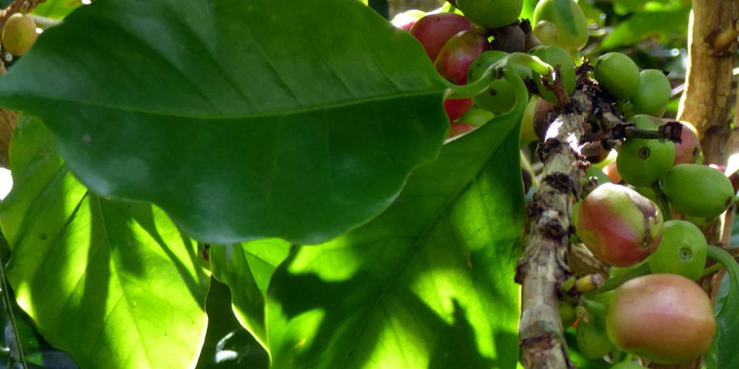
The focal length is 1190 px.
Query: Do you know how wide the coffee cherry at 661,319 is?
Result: 0.6 inches
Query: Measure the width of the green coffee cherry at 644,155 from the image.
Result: 0.5 inches
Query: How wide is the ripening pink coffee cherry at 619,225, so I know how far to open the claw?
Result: 0.5 inches
